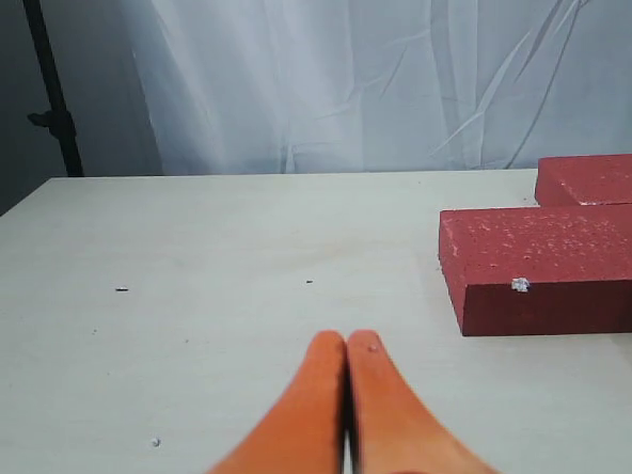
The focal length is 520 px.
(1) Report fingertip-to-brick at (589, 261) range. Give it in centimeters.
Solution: It's 34.1 centimetres.
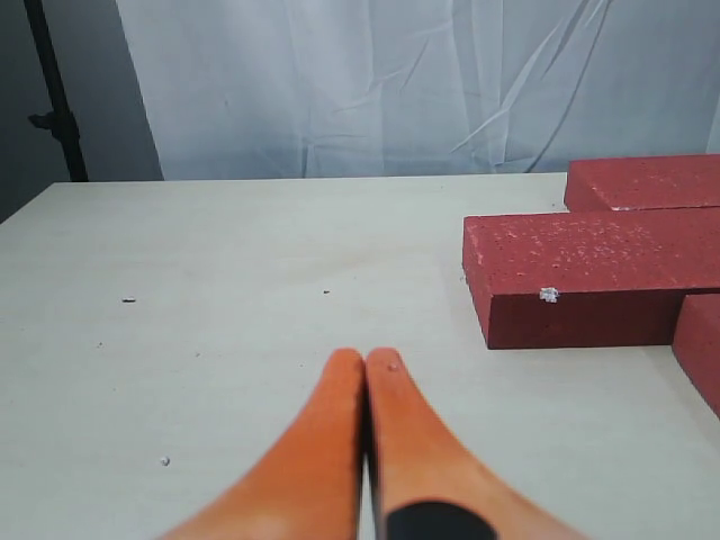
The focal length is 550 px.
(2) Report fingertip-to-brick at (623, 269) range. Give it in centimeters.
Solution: It's 34.0 centimetres.
